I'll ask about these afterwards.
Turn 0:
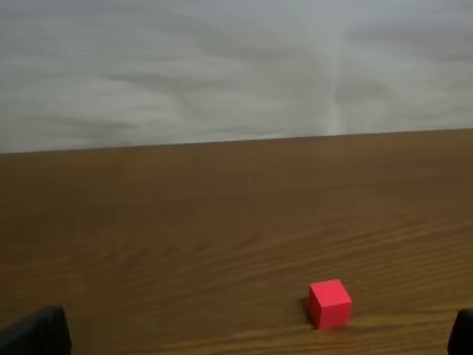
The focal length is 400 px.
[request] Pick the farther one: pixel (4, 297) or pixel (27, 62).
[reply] pixel (27, 62)
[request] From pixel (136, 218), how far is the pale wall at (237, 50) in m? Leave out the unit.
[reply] 0.294
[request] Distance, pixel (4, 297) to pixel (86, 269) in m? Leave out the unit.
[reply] 0.069
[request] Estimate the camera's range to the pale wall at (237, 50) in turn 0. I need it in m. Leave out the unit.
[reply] 0.593
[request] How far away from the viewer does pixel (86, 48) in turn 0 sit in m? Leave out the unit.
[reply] 0.567
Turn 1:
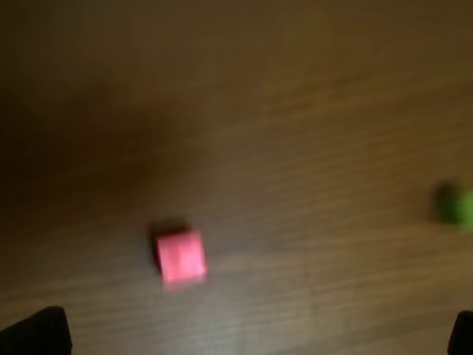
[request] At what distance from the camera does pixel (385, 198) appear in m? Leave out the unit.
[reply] 0.336
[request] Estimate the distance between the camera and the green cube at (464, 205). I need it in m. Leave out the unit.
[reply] 0.328
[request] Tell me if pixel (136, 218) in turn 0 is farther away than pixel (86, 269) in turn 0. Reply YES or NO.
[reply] YES.
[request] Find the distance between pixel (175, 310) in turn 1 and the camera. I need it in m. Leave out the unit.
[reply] 0.275
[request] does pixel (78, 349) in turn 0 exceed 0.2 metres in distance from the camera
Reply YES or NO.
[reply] YES.
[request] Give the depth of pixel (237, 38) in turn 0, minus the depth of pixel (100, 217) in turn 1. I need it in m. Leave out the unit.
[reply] 0.311
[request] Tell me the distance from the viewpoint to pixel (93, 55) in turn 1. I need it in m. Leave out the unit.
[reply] 0.293
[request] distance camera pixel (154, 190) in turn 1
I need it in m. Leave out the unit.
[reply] 0.287
